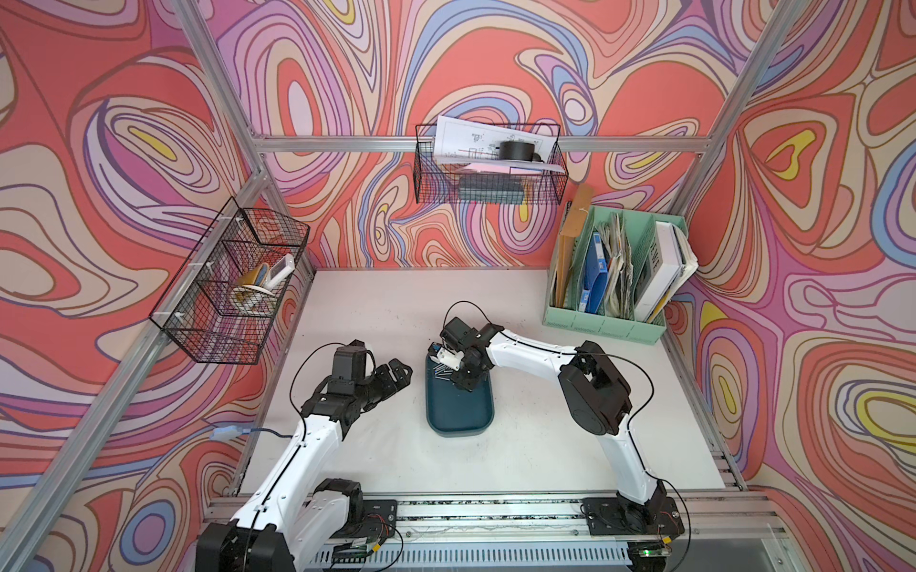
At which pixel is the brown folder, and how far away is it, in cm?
(577, 217), 87.9 cm
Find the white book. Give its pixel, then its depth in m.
(673, 258), 0.884 m
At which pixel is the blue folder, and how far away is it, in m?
(598, 272), 0.918 m
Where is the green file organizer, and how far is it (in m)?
(599, 272), 0.918 m
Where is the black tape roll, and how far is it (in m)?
(519, 150), 0.834 m
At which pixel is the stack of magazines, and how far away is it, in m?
(620, 287), 0.950 m
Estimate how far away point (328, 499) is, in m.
0.618
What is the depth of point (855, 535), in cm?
60.3
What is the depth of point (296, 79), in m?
0.816
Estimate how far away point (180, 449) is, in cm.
69.7
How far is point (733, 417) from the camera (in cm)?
86.4
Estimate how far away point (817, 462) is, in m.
0.656
